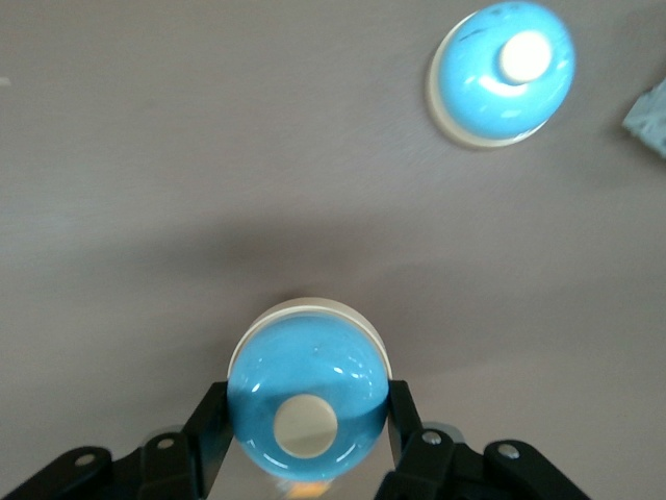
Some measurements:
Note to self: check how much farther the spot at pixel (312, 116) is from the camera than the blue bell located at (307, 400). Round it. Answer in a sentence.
The extra depth of the spot at pixel (312, 116) over the blue bell located at (307, 400) is 9 cm.

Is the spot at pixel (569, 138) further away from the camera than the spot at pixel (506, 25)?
Yes.

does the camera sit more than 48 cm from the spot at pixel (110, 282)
No.

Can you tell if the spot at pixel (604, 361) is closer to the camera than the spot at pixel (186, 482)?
No.

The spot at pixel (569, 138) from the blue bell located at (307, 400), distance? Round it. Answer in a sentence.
A straight line from the spot at pixel (569, 138) to the blue bell located at (307, 400) would be 19 cm long.

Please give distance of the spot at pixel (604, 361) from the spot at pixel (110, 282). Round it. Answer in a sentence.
The spot at pixel (604, 361) and the spot at pixel (110, 282) sit about 28 cm from each other.

